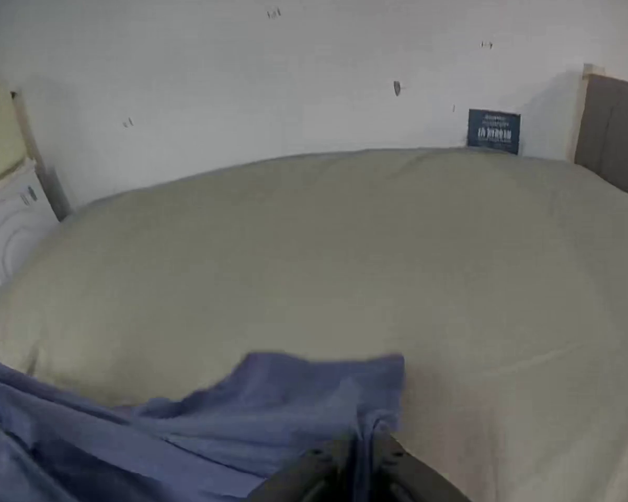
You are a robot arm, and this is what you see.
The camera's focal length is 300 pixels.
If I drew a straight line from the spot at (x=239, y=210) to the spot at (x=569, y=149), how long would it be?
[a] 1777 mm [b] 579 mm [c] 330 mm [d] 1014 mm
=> d
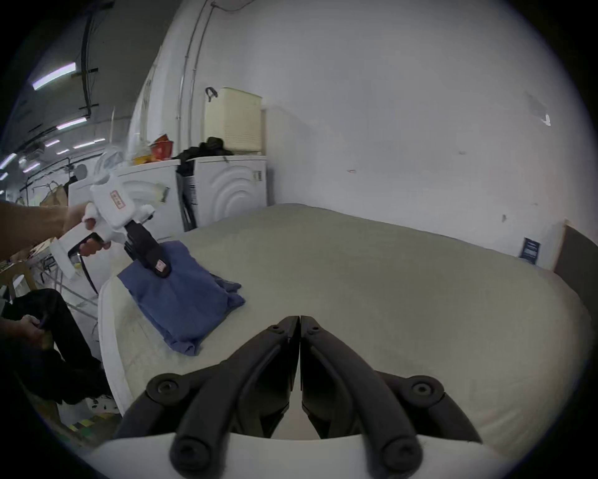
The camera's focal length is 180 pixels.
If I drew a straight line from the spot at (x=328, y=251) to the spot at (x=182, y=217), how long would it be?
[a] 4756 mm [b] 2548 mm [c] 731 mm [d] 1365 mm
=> c
